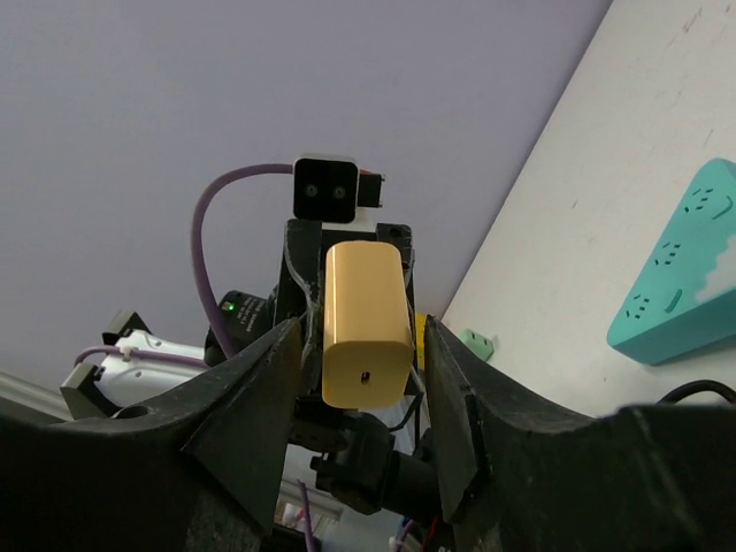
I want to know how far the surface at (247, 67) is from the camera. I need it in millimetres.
684

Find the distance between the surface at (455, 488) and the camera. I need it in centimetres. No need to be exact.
8

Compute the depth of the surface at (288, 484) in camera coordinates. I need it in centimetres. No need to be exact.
78

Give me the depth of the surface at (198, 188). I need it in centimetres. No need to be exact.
71

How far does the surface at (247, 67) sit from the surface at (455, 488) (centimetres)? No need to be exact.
73

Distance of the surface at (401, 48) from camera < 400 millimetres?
No

